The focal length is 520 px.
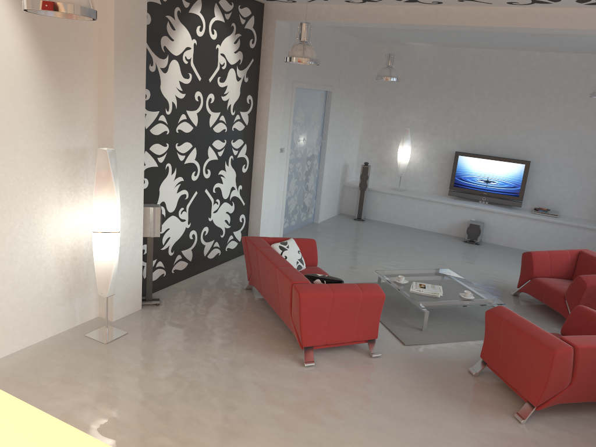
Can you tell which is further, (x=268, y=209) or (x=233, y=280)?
(x=268, y=209)

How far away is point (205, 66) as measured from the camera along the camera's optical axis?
603 centimetres

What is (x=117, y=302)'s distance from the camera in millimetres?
5211

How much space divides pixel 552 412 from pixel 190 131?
15.2 ft

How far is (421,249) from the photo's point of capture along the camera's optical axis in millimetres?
8797

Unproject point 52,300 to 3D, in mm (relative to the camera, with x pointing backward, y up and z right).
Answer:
(-4739, -708, -2258)

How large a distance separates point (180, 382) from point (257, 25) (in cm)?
471

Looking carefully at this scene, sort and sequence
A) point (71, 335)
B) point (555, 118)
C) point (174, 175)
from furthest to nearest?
point (555, 118), point (174, 175), point (71, 335)

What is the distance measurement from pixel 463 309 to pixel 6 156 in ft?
16.9

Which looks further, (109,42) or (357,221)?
(357,221)

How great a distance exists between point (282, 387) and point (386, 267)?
373 centimetres

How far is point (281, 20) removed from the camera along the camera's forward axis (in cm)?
680

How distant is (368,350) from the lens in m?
5.12

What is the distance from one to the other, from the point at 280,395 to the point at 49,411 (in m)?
1.74

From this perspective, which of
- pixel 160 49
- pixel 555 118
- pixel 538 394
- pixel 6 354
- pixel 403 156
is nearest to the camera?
pixel 538 394

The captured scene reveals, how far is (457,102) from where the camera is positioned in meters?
10.1

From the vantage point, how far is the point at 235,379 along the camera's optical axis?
14.4ft

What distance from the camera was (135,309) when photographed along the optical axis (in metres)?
5.47

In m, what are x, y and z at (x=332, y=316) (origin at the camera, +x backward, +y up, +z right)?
(-4.79, -0.87, 0.32)

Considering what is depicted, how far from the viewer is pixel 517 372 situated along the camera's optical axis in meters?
4.38

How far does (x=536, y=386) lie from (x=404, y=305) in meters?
2.28

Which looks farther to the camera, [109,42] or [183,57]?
[183,57]

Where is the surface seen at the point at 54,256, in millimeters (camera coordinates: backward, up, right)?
(-4666, -297, -2202)
